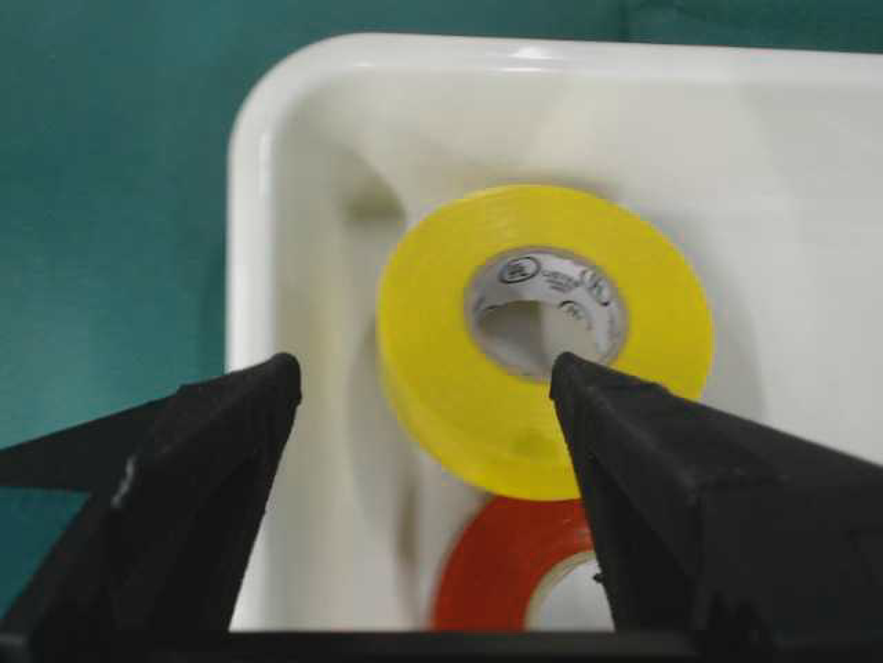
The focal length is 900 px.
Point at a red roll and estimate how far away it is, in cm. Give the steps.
Pixel: (516, 539)
Endpoints: (465, 529), (535, 589)
Span in pixels = sqrt((535 - 465)**2 + (589 - 529)**2) = 92 px
Physical span ~ 2.0 cm
Depth = focal length * physical span / span in pixels = 900 * 2.0 / 92 = 19.6 cm
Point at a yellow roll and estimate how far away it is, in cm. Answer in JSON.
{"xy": [483, 417], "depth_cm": 18.2}
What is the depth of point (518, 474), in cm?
18.3
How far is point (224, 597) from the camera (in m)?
0.123
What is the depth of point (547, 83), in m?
0.199
